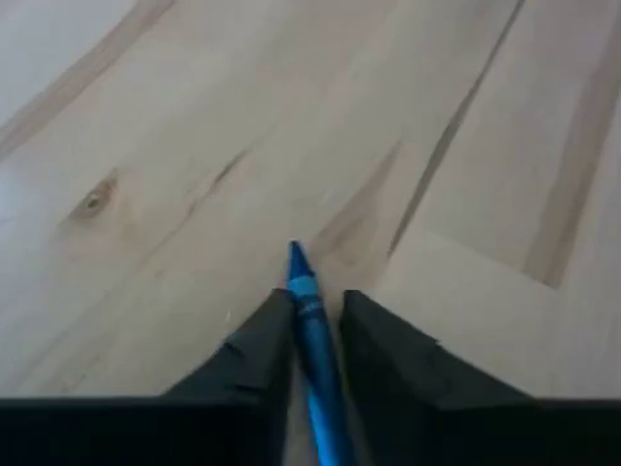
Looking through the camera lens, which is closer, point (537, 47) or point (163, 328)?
point (163, 328)

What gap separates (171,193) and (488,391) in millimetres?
81

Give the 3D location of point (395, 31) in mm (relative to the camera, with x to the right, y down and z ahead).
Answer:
(26, -62, 131)

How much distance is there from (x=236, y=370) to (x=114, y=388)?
0.125 ft

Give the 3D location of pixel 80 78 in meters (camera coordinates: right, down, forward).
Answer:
(-0.068, -0.046, 0.119)

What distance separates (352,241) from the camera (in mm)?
101

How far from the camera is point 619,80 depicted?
0.409 ft

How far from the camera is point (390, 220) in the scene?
10.4 cm

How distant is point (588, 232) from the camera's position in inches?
4.11

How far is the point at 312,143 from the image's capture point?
0.369 feet

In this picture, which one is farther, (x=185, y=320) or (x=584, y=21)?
(x=584, y=21)

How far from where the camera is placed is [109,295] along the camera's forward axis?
93 mm

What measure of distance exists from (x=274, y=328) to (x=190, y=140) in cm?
5.9

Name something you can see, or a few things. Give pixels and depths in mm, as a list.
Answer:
- blue crayon (307,329): 96 mm

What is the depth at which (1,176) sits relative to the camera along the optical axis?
0.105m

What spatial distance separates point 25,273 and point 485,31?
145 mm

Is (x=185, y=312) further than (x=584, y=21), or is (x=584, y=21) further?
(x=584, y=21)

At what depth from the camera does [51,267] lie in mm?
95
